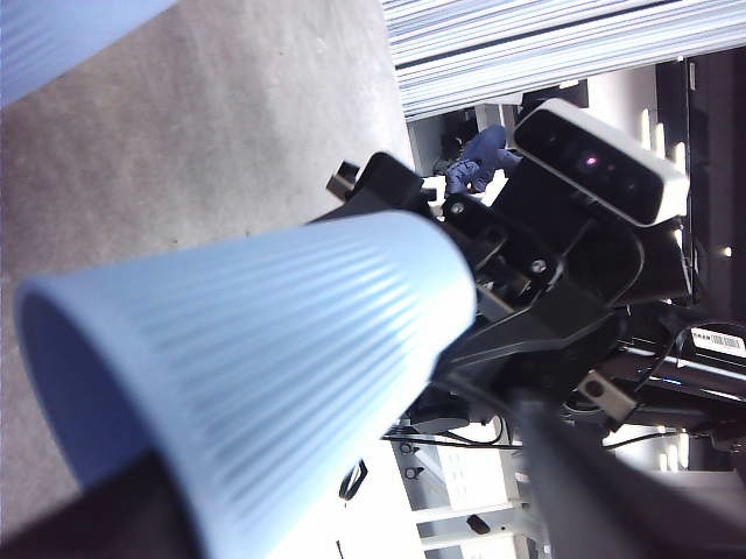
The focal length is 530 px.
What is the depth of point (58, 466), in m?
0.245
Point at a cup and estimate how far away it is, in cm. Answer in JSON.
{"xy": [268, 372], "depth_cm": 10.0}
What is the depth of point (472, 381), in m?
0.198
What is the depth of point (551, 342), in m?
0.192
